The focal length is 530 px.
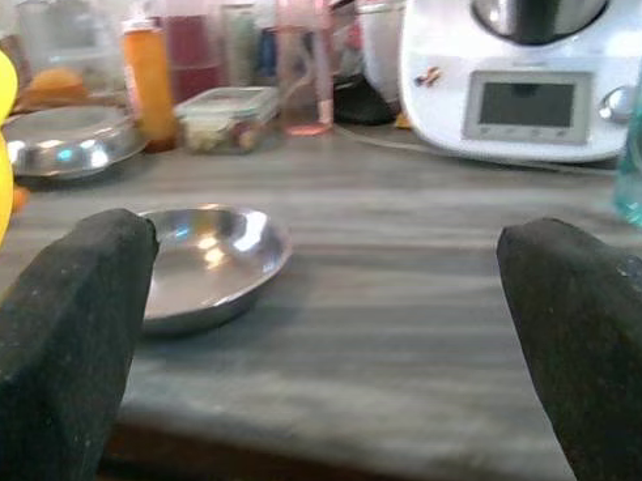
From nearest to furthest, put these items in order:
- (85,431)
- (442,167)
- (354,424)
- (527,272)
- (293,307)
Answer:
(85,431) → (527,272) → (354,424) → (293,307) → (442,167)

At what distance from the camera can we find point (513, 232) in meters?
0.10

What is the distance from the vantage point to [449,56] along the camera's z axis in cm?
61.2

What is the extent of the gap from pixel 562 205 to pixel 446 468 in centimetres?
32.3

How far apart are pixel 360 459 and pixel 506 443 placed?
65 millimetres

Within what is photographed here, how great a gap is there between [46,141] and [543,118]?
53.7 cm

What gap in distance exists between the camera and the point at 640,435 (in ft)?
0.22

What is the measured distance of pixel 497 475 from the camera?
0.768 feet

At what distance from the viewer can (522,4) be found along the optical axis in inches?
22.50

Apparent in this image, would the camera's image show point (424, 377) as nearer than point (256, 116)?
Yes

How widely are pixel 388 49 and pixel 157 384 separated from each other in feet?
2.11

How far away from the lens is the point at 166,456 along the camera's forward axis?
0.29 metres

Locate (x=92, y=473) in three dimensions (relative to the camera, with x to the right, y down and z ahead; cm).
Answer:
(-3.2, 3.3, 7.3)

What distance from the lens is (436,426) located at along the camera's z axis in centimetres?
25.1

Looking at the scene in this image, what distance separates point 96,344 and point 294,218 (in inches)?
15.82

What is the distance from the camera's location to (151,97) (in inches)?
26.11

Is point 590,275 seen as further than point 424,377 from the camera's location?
No

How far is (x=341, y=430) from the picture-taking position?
9.88 inches

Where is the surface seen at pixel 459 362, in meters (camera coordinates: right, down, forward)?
(0.074, 0.066, 0.292)

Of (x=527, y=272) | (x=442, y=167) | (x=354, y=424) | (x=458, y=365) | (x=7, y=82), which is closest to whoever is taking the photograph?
(x=527, y=272)

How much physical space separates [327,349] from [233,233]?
132mm

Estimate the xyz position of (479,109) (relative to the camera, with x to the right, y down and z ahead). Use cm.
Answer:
(17.2, -14.5, 58.3)

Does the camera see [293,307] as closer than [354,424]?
No
